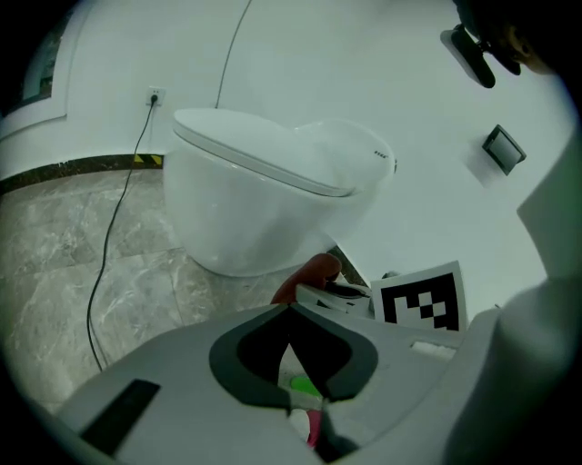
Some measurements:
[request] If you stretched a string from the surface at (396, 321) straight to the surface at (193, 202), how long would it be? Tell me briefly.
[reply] It's about 28cm.
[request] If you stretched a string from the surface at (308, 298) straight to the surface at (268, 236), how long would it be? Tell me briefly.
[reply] It's about 14cm.
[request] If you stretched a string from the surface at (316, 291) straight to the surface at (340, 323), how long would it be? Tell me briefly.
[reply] It's about 10cm.
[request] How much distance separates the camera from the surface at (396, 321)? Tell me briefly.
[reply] The camera is 7cm from the surface at (396, 321).
